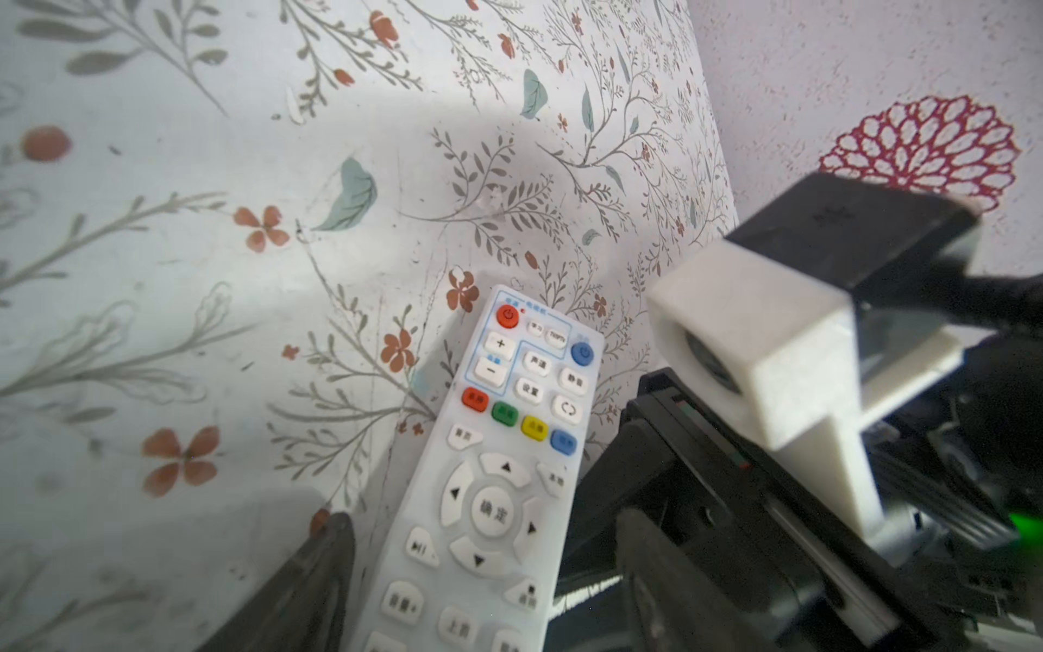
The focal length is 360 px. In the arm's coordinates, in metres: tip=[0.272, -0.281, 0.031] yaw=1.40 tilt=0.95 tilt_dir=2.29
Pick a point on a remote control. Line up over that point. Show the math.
Remote control: pixel (496, 451)
Spot straight below the gripper: (467, 525)
Offset right in the image ≈ 0.011 m
Offset up in the image ≈ 0.017 m
Image right, in the arm's axes = (cos(yaw), sin(yaw)) = (cos(1.40), sin(1.40)) = (0.170, 0.985)
Image up, in the arm's axes = (-sin(yaw), cos(yaw)) = (-0.985, 0.170)
Move = offset right · image right + offset up · image up = 0.011 · (0.170, 0.985) + 0.017 · (-0.985, 0.170) = (-0.015, 0.014) m
Target = tip + move = (0.272, -0.281) + (-0.015, 0.014) = (0.257, -0.267) m
Length of the move = √((-0.015)² + 0.014²) = 0.021 m
Already lined up (within 0.02 m)? 0.021 ≥ 0.02, so no
